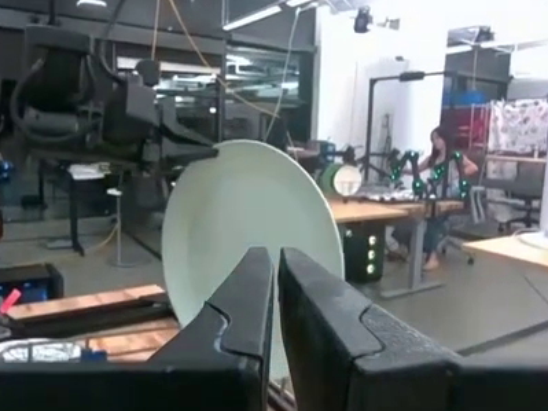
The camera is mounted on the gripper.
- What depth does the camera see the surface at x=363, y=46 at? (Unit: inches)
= 202.0
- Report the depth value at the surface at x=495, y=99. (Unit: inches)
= 208.1
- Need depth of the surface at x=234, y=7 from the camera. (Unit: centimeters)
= 488.3
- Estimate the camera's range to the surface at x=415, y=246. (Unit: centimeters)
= 358.1
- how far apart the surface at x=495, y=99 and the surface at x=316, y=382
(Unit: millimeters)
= 5936
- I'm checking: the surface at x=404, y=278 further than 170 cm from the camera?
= Yes
